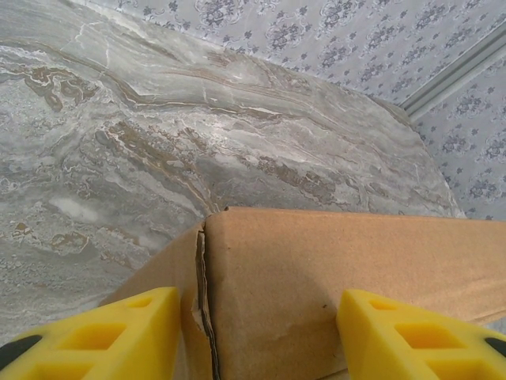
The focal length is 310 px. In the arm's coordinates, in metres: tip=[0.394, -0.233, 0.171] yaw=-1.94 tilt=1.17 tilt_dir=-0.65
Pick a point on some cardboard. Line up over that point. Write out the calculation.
Cardboard: at (261, 276)
Going straight down, the gripper lands at: (261, 307)
Offset right in the image: about -0.002 m
Offset up in the image: about 0.008 m
Image right, in the arm's axes = (cos(yaw), sin(yaw)) = (cos(-1.94), sin(-1.94)) = (-0.361, -0.933)
Image up, in the arm's axes = (-sin(yaw), cos(yaw)) = (0.933, -0.361)
Move = offset right * image right + offset up * image up = -0.002 * (-0.361, -0.933) + 0.008 * (0.933, -0.361) = (0.008, -0.001) m
Goal = tip + move = (0.394, -0.233) + (0.008, -0.001) = (0.402, -0.234) m
Distance to move = sqrt(0.008^2 + (-0.001)^2) = 0.008 m
Lined up to begin with (within 0.02 m)? 0.008 < 0.02, so yes
